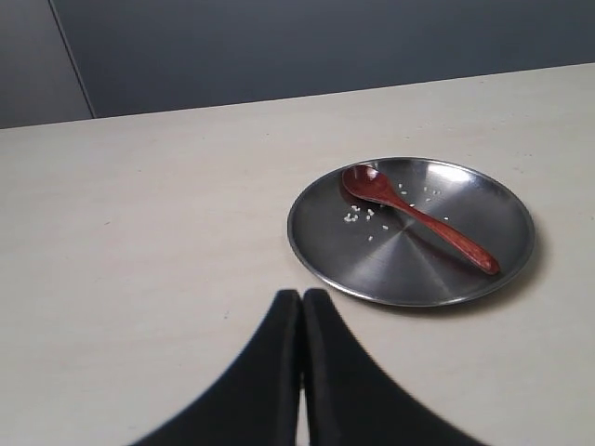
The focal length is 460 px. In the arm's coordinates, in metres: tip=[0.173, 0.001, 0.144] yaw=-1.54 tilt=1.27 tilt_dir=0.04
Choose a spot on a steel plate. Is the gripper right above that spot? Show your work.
Steel plate: pixel (390, 274)
Going straight down, the gripper lands: below the picture
Gap right in the picture ≈ 0.064 m
Gap up in the picture ≈ 0.171 m
Picture right, in the arm's axes = (cos(yaw), sin(yaw)) = (cos(-1.54), sin(-1.54)) = (0.031, -1.000)
Picture up, in the arm's axes = (-sin(yaw), cos(yaw)) = (1.000, 0.031)
Move = gap right · picture right + gap up · picture up = 0.064 · (0.031, -1.000) + 0.171 · (1.000, 0.031) = (0.173, -0.059) m
Goal = tip + move = (0.173, 0.001) + (0.173, -0.059) = (0.346, -0.058) m
Length of the move = √(0.173² + (-0.059)²) = 0.183 m
Lined up (within 0.02 m)? 0.183 ≥ 0.02, so no
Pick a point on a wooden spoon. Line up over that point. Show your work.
Wooden spoon: pixel (447, 234)
Going straight down, the gripper lands: below the picture
Gap right in the picture ≈ 0.113 m
Gap up in the picture ≈ 0.200 m
Picture right, in the arm's axes = (cos(yaw), sin(yaw)) = (cos(-1.54), sin(-1.54)) = (0.031, -1.000)
Picture up, in the arm's axes = (-sin(yaw), cos(yaw)) = (1.000, 0.031)
Move = gap right · picture right + gap up · picture up = 0.113 · (0.031, -1.000) + 0.200 · (1.000, 0.031) = (0.204, -0.107) m
Goal = tip + move = (0.173, 0.001) + (0.204, -0.107) = (0.377, -0.106) m
Length of the move = √(0.204² + (-0.107)²) = 0.230 m
Lined up already (within 0.02 m)? 0.230 ≥ 0.02, so no
